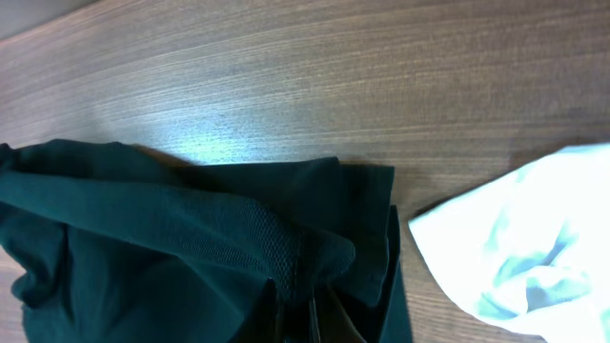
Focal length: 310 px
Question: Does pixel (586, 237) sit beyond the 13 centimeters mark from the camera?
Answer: Yes

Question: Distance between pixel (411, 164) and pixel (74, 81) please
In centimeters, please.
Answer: Roughly 46.1 centimeters.

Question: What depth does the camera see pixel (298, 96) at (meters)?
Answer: The camera is 0.296 meters from pixel (298, 96).

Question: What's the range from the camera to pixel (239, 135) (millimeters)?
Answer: About 322 millimeters from the camera.

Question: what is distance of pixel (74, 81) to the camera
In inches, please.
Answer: 16.9 inches or so.

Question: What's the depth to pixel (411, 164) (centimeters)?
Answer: Approximately 25.6 centimeters.

